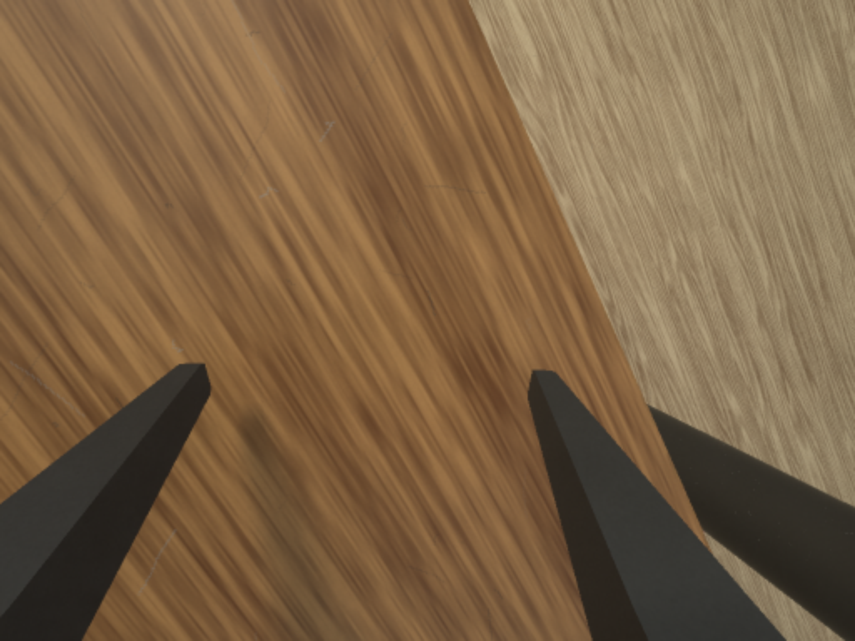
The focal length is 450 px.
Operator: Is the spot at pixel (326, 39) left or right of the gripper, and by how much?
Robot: left 0.012 metres
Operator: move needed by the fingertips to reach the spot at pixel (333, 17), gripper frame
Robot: left 0.010 metres / up 0.079 metres / forward 0.053 metres
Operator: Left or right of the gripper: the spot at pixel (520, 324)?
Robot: right
